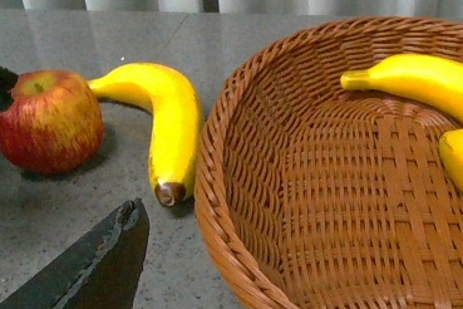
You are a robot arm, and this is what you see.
farther from the fingertips — the shallow woven wicker basket at [339, 233] or the apple?
1) the apple 2) the shallow woven wicker basket
1
Determine whether the apple is down or up from the bright-yellow banana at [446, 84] in the image.
1) up 2) down
2
The gripper stays where it is. In which sideways direction in the picture should the bright-yellow banana be moved to line up with it?
1) left 2) right
1
Assess: does a 45cm forward motion of the gripper leave the fingertips short of the bright-yellow banana?
1) No 2) Yes
1
